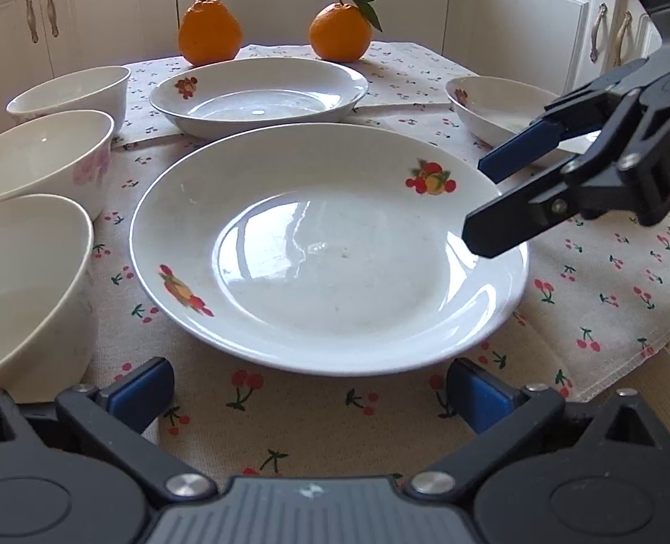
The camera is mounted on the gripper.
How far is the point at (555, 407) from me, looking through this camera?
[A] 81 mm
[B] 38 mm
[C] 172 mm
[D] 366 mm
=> [A] 81 mm
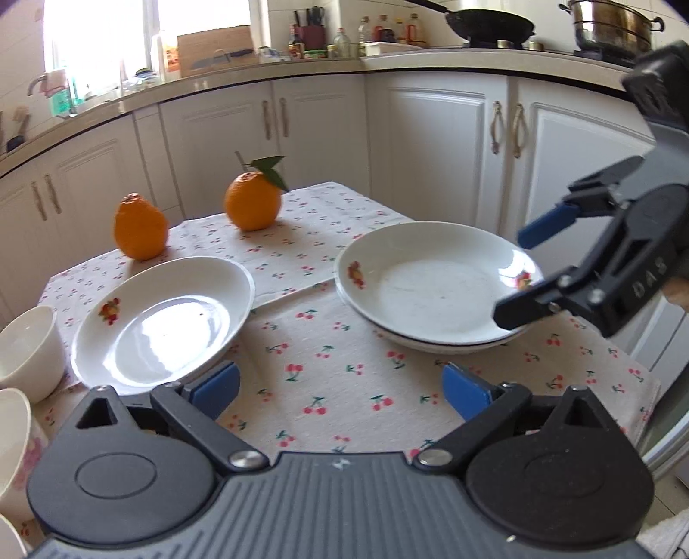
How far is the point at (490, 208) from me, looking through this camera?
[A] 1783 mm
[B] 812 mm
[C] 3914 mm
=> [B] 812 mm
